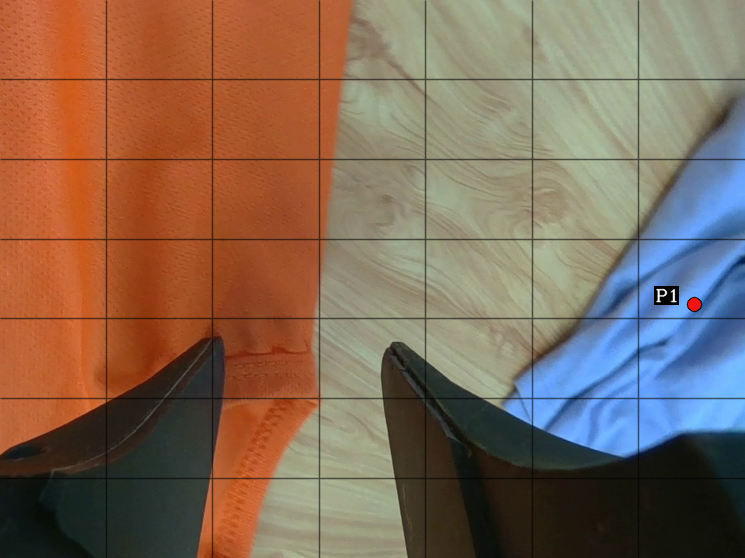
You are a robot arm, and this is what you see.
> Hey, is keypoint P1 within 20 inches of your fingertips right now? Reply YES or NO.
YES
